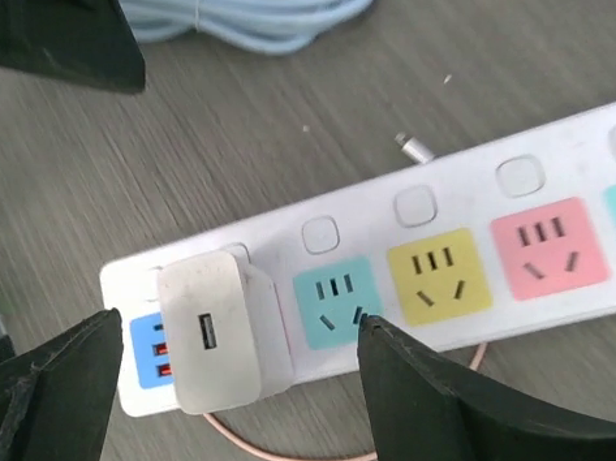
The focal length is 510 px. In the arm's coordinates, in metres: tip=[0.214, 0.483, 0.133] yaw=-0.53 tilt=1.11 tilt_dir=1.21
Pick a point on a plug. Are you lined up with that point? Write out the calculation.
Plug: pixel (218, 332)
Spot straight below the gripper: (265, 335)
Gap right in the picture ≈ -0.014 m
Gap up in the picture ≈ 0.001 m
Picture right, in the arm's axes = (cos(yaw), sin(yaw)) = (cos(-0.53), sin(-0.53)) = (0.863, -0.506)
Picture up, in the arm's axes = (-sin(yaw), cos(yaw)) = (0.506, 0.863)
Move = gap right × picture right + gap up × picture up = -0.014 × (0.863, -0.506) + 0.001 × (0.506, 0.863) = (-0.012, 0.008) m
Goal = tip + move = (0.214, 0.483) + (-0.012, 0.008) = (0.202, 0.491) m
Length of the move = √((-0.012)² + 0.008²) = 0.014 m
Lined up (within 0.02 m)? 0.014 < 0.02, so yes
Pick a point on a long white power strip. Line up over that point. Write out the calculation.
Long white power strip: pixel (438, 262)
Spot straight below the gripper: (265, 335)
Gap right in the picture ≈ 0.061 m
Gap up in the picture ≈ 0.032 m
Picture right, in the arm's axes = (cos(yaw), sin(yaw)) = (cos(-0.53), sin(-0.53)) = (0.863, -0.506)
Picture up, in the arm's axes = (-sin(yaw), cos(yaw)) = (0.506, 0.863)
Move = gap right × picture right + gap up × picture up = 0.061 × (0.863, -0.506) + 0.032 × (0.506, 0.863) = (0.069, -0.003) m
Goal = tip + move = (0.214, 0.483) + (0.069, -0.003) = (0.283, 0.480) m
Length of the move = √(0.069² + (-0.003)²) = 0.069 m
Lined up to begin with (within 0.02 m)? 0.069 ≥ 0.02, so no
